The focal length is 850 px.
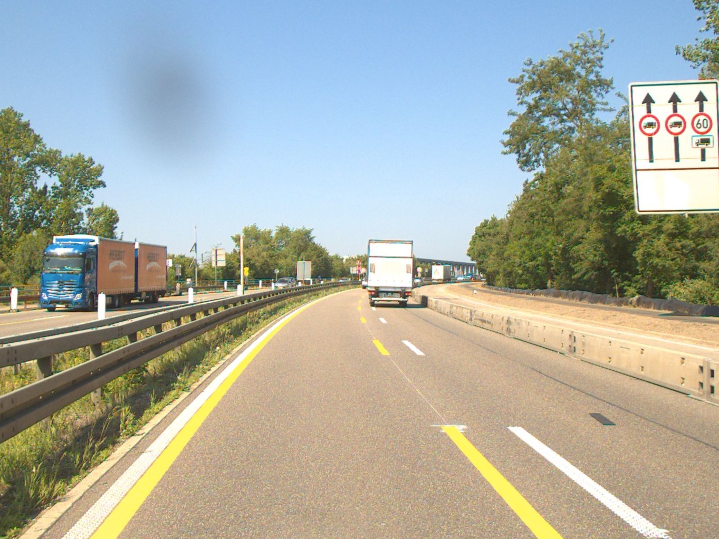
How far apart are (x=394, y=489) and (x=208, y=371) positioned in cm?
798

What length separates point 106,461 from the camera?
278 inches

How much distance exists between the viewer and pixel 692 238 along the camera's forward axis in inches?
1776

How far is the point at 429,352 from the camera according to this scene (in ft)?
60.4

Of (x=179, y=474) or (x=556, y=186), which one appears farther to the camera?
(x=556, y=186)

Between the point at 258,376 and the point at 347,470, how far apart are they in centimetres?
663

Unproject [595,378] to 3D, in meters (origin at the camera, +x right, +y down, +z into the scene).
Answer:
(3.77, 1.66, 13.77)

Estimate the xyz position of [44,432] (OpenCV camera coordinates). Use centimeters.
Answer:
(-286, 141, 762)

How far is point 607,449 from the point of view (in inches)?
318

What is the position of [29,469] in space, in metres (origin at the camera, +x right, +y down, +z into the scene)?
(-2.45, 1.42, 6.23)

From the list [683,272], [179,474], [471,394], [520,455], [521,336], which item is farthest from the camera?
[683,272]

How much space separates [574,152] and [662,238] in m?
11.8

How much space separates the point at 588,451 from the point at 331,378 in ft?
19.8

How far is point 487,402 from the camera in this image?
11.0 metres

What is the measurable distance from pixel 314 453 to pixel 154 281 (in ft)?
180

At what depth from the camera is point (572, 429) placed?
9.03 metres

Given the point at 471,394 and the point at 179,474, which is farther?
the point at 471,394

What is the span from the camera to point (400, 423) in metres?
9.22

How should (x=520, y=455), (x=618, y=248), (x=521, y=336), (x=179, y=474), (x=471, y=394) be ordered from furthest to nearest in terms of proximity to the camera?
(x=618, y=248) > (x=521, y=336) > (x=471, y=394) > (x=520, y=455) > (x=179, y=474)

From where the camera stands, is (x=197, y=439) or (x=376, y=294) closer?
(x=197, y=439)

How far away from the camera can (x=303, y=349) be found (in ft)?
62.1

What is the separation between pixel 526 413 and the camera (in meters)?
10.2

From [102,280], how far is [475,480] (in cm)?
4494
